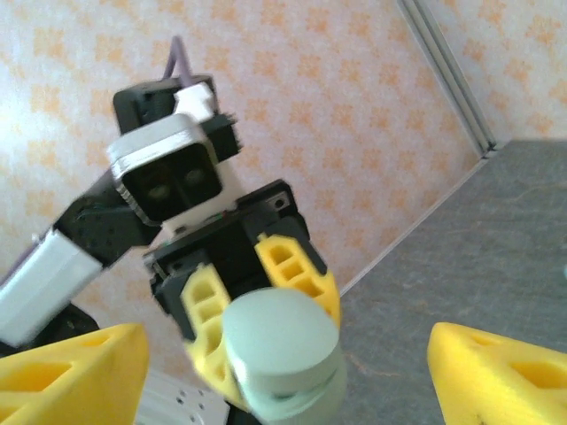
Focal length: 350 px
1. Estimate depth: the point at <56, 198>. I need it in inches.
Roughly 25.2 inches.
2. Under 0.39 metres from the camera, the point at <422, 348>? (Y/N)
N
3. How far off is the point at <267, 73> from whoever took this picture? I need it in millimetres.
That's 697 millimetres.
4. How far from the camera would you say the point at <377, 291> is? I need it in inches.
Roughly 26.9 inches.
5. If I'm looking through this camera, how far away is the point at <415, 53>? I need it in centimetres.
Somewhere near 77.3 centimetres.
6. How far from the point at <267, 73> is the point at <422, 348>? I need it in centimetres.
Straight line: 57.2 centimetres.
